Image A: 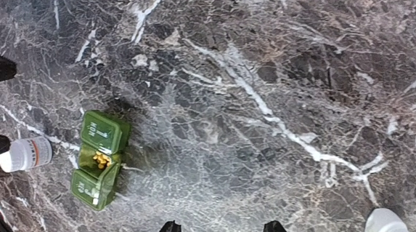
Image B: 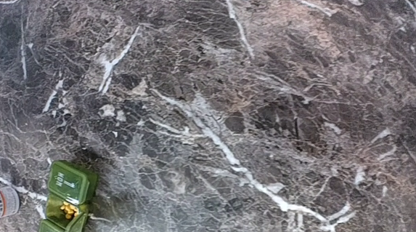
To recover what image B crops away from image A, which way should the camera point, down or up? down
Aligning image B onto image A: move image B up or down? up
